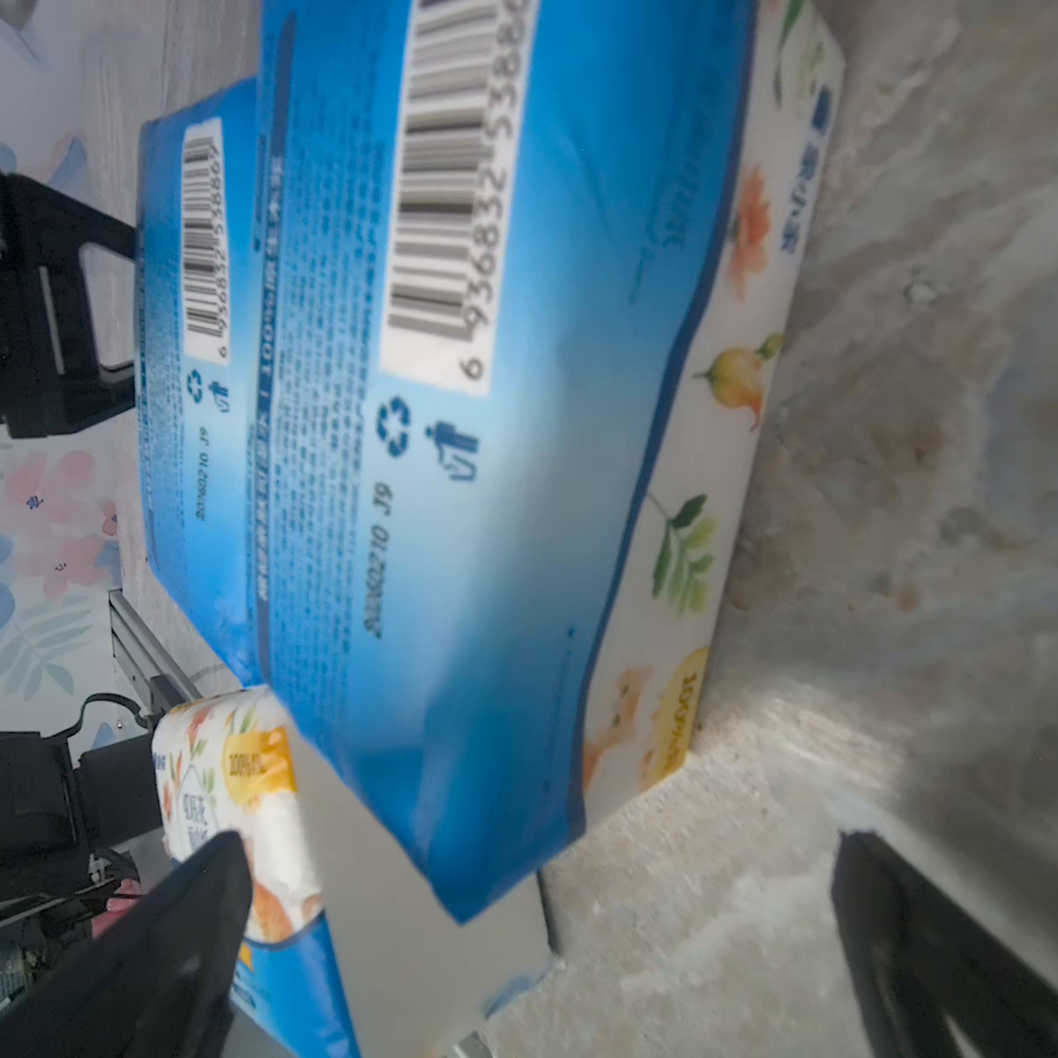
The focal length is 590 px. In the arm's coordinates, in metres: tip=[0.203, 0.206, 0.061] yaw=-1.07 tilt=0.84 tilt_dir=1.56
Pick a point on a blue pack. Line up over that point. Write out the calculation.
Blue pack: pixel (536, 185)
Going straight down, the gripper lands at: (726, 756)
Gap right in the image ≈ 0.008 m (as if seen from straight overhead; perspective puts the point's pixel left of the landing spot)
Gap up in the image ≈ 0.091 m
Image right, in the arm's axes = (cos(yaw), sin(yaw)) = (cos(-1.07), sin(-1.07)) = (0.480, -0.877)
Image up, in the arm's axes = (-sin(yaw), cos(yaw)) = (0.877, 0.480)
Move = gap right × image right + gap up × image up = 0.008 × (0.480, -0.877) + 0.091 × (0.877, 0.480) = (0.084, 0.037) m
Goal = tip + move = (0.203, 0.206) + (0.084, 0.037) = (0.287, 0.243) m
Length of the move = √(0.084² + 0.037²) = 0.092 m
Lined up before the move (within 0.02 m)? 0.092 ≥ 0.02, so no
